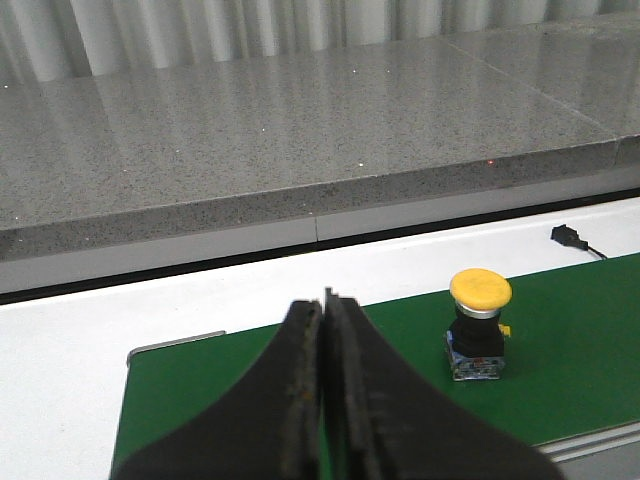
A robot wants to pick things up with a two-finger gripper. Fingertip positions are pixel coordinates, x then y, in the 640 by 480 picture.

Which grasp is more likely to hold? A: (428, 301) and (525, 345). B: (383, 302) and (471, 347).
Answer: A

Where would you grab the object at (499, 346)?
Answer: [[431, 310], [524, 325]]

